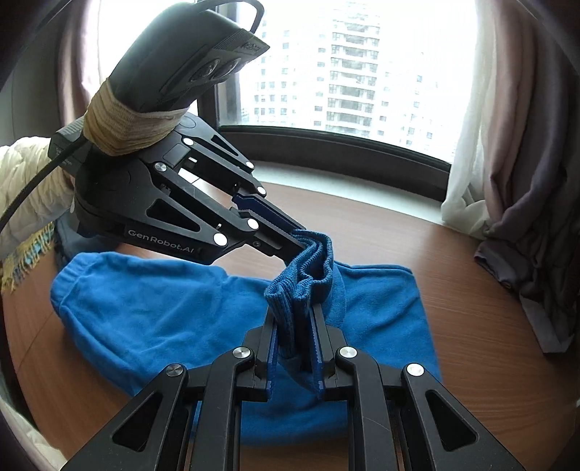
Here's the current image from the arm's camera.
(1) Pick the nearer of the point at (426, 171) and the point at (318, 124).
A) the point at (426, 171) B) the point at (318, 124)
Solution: A)
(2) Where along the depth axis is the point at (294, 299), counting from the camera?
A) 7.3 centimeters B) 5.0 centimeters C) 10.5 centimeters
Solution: C)
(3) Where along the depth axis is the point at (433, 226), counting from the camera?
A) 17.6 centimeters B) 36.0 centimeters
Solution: B)
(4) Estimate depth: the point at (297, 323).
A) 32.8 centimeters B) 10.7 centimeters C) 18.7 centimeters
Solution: B)
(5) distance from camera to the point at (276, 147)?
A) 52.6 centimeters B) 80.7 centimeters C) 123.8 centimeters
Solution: A)
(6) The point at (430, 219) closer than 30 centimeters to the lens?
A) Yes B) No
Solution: B)
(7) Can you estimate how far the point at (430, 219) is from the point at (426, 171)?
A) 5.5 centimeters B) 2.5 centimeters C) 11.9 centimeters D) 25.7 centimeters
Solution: C)
